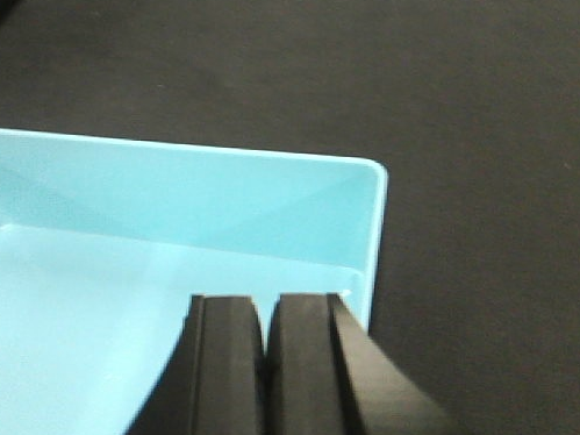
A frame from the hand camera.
I'm trying to figure out how much farther back pixel (27, 198) is than pixel (571, 389). Any idea? Roughly is fine.
That's about 8 centimetres.

Pixel (350, 421) or pixel (152, 300): which one is nearer the camera?
Looks like pixel (350, 421).

Of the two, pixel (542, 162) and pixel (177, 379), which one is farther back?
Pixel (542, 162) lies farther out.

